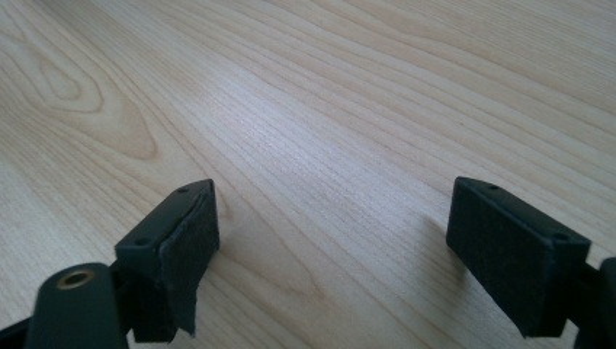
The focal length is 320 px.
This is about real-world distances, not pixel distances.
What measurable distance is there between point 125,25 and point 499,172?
0.601 feet

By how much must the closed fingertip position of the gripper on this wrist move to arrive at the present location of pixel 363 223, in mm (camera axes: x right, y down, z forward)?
(10, 10, -6)

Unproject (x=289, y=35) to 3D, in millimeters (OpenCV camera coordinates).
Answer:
(-9, -67, 153)

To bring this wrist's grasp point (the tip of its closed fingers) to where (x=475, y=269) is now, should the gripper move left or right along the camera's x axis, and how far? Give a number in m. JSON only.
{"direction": "right", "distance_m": 0.033}

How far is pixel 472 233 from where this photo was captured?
0.258 feet

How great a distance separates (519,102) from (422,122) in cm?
4.5

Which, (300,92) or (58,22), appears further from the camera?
(58,22)

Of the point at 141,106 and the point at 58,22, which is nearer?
the point at 141,106

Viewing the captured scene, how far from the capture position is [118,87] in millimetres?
137

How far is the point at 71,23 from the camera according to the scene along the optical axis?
0.16 metres

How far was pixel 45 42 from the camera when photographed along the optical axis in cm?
15.1

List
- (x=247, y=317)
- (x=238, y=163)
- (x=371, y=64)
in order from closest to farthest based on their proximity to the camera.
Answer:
1. (x=247, y=317)
2. (x=238, y=163)
3. (x=371, y=64)

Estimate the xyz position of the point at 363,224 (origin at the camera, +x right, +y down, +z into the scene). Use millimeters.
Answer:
(19, 17, 106)

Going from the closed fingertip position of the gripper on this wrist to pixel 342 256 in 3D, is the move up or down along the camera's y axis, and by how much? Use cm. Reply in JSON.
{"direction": "down", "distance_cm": 2.0}

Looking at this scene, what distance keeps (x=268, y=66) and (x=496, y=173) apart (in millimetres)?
104

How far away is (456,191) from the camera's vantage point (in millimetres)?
84

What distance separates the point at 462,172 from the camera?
0.380 feet

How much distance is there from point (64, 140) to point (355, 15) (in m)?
0.14

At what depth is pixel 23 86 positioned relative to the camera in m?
0.14

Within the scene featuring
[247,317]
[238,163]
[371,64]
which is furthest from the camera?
[371,64]

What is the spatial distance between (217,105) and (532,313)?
12.1 cm

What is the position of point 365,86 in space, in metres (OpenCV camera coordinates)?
(0.025, -0.038, 0.137)

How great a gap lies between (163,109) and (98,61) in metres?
0.05

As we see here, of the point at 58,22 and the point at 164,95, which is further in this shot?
the point at 58,22

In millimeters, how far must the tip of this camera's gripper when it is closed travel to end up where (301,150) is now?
21

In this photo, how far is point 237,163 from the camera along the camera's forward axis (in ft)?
0.39

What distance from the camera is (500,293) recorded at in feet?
0.23
